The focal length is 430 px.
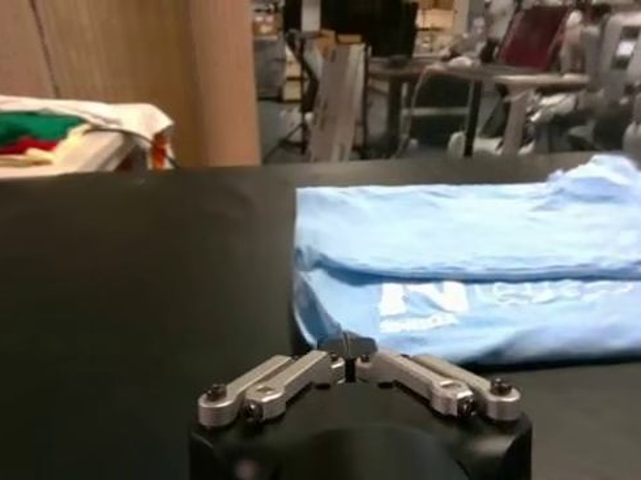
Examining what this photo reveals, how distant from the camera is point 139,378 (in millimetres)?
294

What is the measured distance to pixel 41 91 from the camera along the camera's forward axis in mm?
1753

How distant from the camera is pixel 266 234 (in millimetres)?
465

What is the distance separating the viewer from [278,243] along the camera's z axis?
0.447 m

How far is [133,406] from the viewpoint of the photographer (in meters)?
0.272

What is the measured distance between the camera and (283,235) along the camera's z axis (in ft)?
1.508

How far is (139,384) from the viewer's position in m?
0.289

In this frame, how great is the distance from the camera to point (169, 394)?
27.8cm

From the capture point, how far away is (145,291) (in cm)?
38.8

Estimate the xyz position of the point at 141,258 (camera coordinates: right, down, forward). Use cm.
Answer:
(-18.3, 1.9, 44.1)
